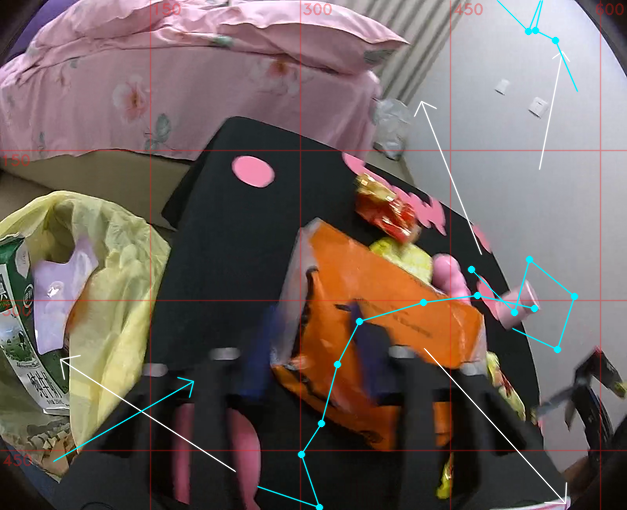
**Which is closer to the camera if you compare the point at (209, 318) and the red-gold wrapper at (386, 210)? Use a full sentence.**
The point at (209, 318) and the red-gold wrapper at (386, 210) differ in depth, and the closer of them is the point at (209, 318).

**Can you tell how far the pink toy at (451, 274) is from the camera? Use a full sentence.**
Along the camera's viewing axis, the pink toy at (451, 274) is 7.7 inches out.

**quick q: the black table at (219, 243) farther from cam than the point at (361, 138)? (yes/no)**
no

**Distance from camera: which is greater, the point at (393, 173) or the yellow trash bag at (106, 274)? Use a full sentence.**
Between the yellow trash bag at (106, 274) and the point at (393, 173), the one that lies farther from the camera is the point at (393, 173).

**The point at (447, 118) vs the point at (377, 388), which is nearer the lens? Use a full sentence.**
Comparing the point at (447, 118) with the point at (377, 388), the nearer to the camera is the point at (377, 388).

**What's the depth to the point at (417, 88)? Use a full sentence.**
The point at (417, 88) lies at roughly 63.0 inches from the camera.

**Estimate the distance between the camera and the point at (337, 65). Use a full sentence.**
From the lens, the point at (337, 65) is about 12.1 inches away.

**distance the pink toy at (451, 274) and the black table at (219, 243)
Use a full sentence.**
The real-world distance between the pink toy at (451, 274) and the black table at (219, 243) is approximately 7.7 inches.

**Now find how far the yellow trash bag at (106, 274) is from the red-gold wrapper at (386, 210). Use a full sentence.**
The red-gold wrapper at (386, 210) and the yellow trash bag at (106, 274) are 8.8 inches apart.

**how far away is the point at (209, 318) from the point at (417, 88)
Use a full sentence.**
A string stretched from the point at (417, 88) to the point at (209, 318) would measure 90.8 inches.

